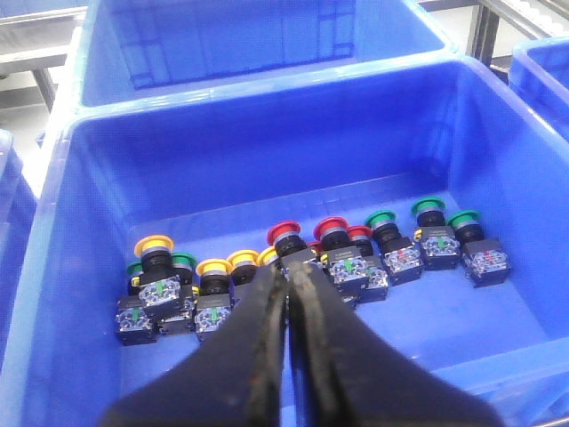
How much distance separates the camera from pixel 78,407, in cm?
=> about 30.6 cm
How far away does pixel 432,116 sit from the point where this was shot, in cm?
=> about 50.8 cm
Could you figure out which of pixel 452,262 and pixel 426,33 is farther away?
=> pixel 426,33
